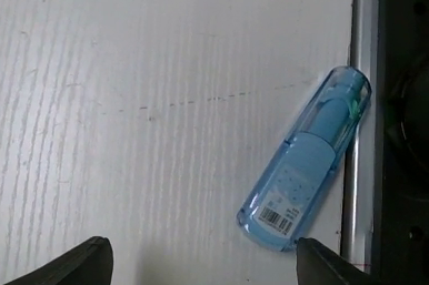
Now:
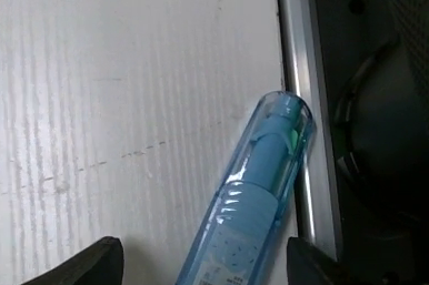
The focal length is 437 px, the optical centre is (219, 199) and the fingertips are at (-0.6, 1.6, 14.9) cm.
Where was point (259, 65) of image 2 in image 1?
[331, 44]
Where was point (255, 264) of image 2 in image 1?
[310, 201]
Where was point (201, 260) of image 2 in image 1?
[268, 190]
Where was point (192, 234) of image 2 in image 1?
[259, 171]
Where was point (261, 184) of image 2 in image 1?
[324, 137]
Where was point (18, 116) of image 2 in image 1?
[124, 53]
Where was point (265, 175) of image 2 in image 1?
[327, 131]
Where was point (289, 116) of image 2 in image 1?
[353, 87]
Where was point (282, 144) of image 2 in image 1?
[345, 108]
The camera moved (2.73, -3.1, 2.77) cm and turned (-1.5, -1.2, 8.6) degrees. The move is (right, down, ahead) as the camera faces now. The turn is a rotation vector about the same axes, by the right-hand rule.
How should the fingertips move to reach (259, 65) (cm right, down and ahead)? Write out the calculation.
Match in image 1: (331, 44)
Lens distortion: small
With the camera's turn undone = (331, 44) rotated by (1.5, 1.2, -8.6) degrees = (316, 14)
Shift in x = 316 − 259 = 57 px
Pixels from centre = 316 − 219 = 97 px
Depth = (focal length × move right − pixels from centre × move ahead) / shift = (437 × 2.73 − 97 × 2.77) / 57 = (1193.01 − 268.69) / 57 = 924.32 / 57 = 16.2 cm
Right of the camera = (x − centre x) × depth / focal length = (259 − 219) × 16.2 / 437 = 1.5 cm
Down from the camera = (y − centre y) × depth / focal length = (65 − 199) × 16.2 / 437 = -5.0 cm
From the fingertips = (right, down, depth) − fingertips = (1.5, -5.0, 16.2) − (-0.6, 1.6, 14.9) = (2.1, -6.6, 1.3) cm
Between the fingers? no
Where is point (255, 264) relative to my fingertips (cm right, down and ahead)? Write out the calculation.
Match in image 1: (310, 201)
Lens distortion: small
With the camera's turn undone = (310, 201) rotated by (1.5, 1.2, -8.6) degrees = (318, 175)
Shift in y = 175 − 264 = -89 px
Pixels from centre = 175 − 199 = -24 px
Depth = (focal length × move down − pixels from centre × move ahead) / shift = (437 × (-3.1) − (-24) × 2.77) / (-89) = (-1354.7 − (-66.48)) / (-89) = -1288.22 / (-89) = 14.5 cm
Right of the camera = (x − centre x) × depth / focal length = (255 − 219) × 14.5 / 437 = 1.2 cm
Down from the camera = (y − centre y) × depth / focal length = (264 − 199) × 14.5 / 437 = 2.2 cm
From the fingertips = (right, down, depth) − fingertips = (1.2, 2.2, 14.5) − (-0.6, 1.6, 14.9) = (1.8, 0.6, -0.4) cm
Between the fingers? yes
